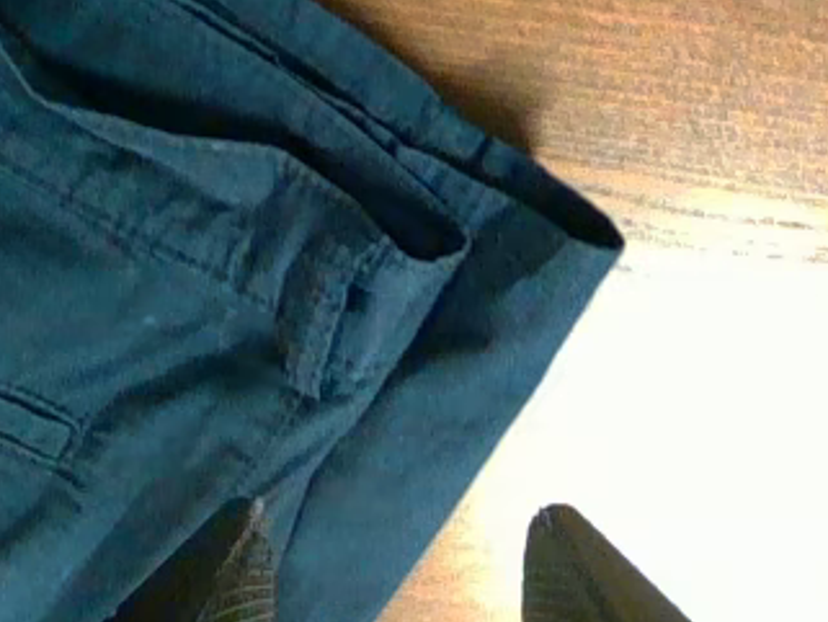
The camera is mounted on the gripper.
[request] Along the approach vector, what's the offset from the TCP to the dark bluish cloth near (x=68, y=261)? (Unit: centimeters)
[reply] 12.8 cm.
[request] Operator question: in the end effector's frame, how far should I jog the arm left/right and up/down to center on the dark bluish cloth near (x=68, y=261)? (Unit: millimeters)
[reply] Left: 88 mm / down: 28 mm.
